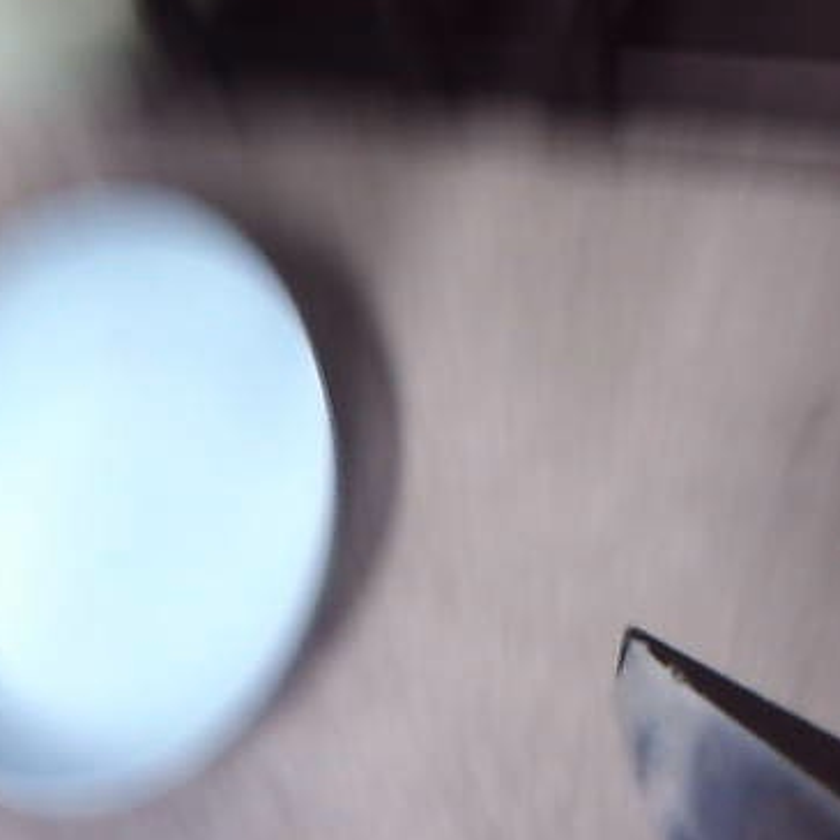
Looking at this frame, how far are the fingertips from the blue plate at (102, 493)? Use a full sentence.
The blue plate sits 25.2 centimeters from the gripper's fingertips.

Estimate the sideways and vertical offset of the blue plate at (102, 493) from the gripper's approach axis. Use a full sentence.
The sideways and vertical offset from the gripper's axis to the blue plate at (102, 493) is 7.0 centimeters left and 7.7 centimeters down.

